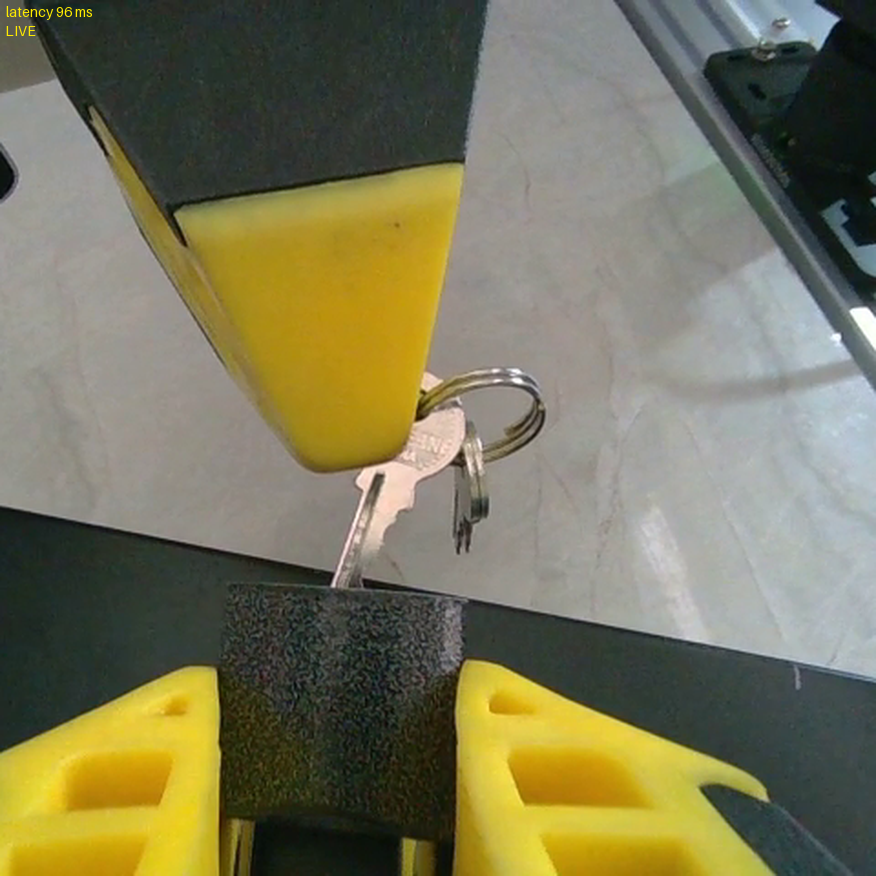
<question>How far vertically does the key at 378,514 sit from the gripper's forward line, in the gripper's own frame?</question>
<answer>up: 0.019 metres</answer>
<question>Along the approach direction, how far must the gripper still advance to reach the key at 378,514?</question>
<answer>approx. 0.018 metres</answer>
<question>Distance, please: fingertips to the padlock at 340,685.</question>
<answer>approx. 0.009 metres</answer>
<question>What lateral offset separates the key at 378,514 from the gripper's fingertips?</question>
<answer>right: 0.006 metres</answer>
